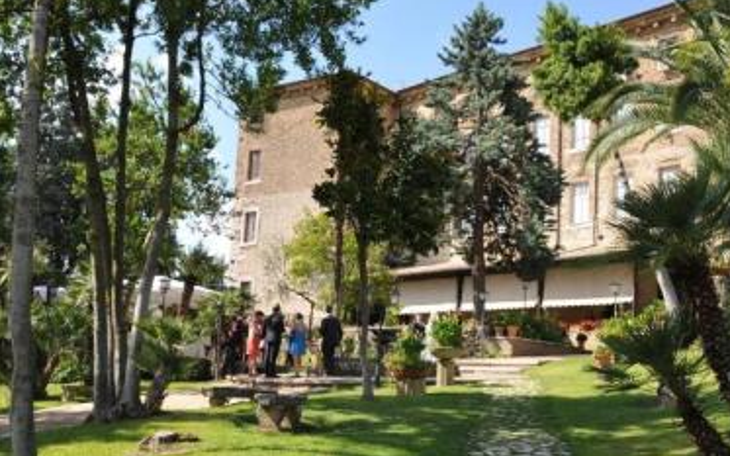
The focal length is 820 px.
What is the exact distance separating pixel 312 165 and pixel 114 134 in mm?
24158

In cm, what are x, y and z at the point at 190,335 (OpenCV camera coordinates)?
(-346, 214, 1599)

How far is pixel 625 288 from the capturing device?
31.4 m

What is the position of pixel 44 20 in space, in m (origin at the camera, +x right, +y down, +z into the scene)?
(-2.80, -1.80, 7.13)

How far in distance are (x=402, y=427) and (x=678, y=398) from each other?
456 centimetres

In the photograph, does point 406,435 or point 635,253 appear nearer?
point 635,253

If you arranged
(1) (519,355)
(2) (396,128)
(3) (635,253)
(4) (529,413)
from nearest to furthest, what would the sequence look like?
(3) (635,253) → (4) (529,413) → (2) (396,128) → (1) (519,355)

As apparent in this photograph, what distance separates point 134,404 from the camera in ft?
44.5

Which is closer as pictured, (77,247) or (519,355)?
(519,355)

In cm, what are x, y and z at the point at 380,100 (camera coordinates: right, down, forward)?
(27, -233, 1547)

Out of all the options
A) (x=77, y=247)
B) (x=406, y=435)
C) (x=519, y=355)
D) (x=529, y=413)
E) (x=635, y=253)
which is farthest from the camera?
(x=77, y=247)

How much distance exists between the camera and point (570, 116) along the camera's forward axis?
2332cm

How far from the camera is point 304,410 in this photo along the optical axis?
13132mm

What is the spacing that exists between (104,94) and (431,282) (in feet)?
80.7

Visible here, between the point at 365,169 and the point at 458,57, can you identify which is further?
the point at 458,57

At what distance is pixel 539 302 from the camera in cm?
3283

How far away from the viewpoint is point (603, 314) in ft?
109

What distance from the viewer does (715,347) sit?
753 centimetres

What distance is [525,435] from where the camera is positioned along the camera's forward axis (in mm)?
11403

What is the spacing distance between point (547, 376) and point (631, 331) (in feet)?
41.5

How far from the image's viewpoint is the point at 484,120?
102 ft

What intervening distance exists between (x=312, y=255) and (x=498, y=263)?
8.07 m

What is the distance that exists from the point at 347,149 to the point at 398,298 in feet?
80.5
